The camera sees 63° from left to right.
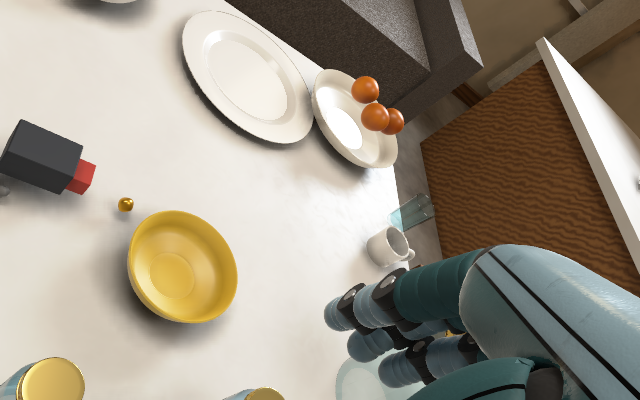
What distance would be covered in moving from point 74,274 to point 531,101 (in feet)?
8.477

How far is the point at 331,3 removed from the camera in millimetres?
2202

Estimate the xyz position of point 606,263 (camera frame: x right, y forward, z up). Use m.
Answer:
(1.148, 2.113, -0.255)

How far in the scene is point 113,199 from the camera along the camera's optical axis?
2.303 ft

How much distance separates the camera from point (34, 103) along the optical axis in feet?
2.264

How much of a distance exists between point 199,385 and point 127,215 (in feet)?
0.791

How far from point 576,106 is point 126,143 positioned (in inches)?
88.25

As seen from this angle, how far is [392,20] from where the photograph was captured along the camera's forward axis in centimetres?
249.5

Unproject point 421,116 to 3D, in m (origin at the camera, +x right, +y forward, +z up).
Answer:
(0.671, 3.485, 0.552)

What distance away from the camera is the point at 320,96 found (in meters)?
1.172

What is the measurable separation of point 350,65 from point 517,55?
2.063m

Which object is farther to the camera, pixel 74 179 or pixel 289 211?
pixel 289 211

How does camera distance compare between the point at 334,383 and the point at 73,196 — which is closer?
the point at 73,196

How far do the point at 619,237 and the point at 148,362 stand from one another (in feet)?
6.711

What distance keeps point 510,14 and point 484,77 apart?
0.559 m

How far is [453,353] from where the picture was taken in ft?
0.534

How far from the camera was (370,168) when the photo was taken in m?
1.202

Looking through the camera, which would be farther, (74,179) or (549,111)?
(549,111)

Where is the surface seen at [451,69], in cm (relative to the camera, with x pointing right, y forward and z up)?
(61.6, 247.1, 61.2)

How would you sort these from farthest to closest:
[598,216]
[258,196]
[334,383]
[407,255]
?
[598,216] → [407,255] → [258,196] → [334,383]

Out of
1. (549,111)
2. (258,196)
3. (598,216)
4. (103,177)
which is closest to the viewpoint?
(103,177)

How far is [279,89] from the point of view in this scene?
1.093 meters

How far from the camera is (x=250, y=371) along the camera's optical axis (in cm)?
71.9
